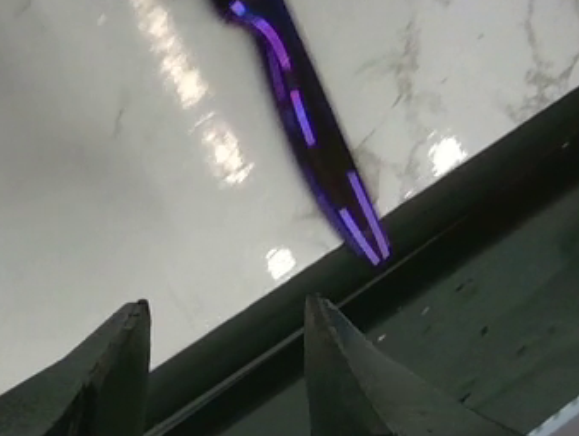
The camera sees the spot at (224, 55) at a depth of 7.2 in.
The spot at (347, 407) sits 3.8 in from the camera.
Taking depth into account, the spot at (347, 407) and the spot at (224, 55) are 4.5 in apart.
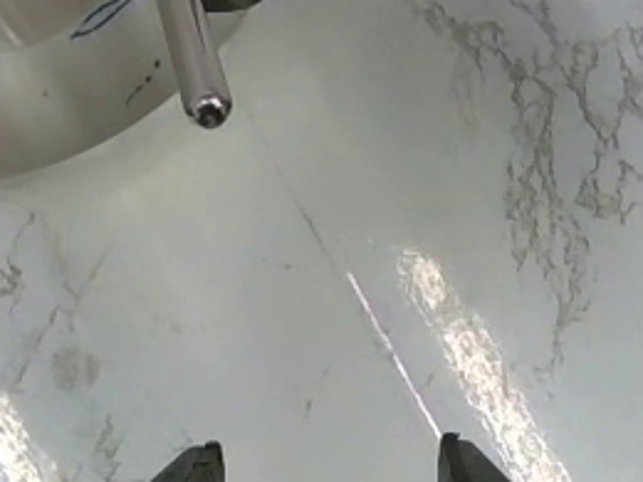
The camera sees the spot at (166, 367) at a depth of 10.9 in.
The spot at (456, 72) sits 11.4 in from the camera.
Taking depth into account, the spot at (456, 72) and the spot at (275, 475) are 5.1 in apart.
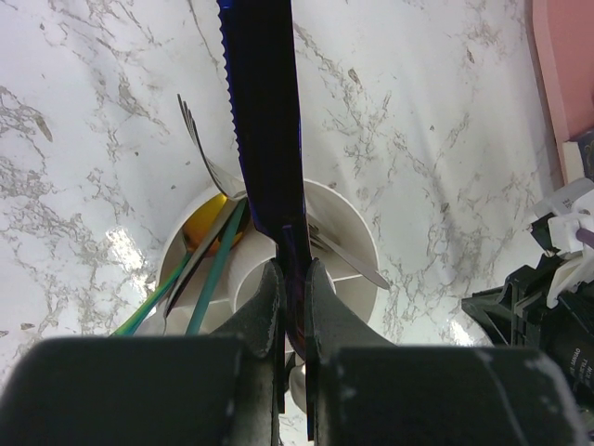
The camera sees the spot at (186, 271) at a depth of 8.9 in.
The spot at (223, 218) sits 10.0 in from the camera.
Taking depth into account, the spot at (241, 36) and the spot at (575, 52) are 16.3 in apart.
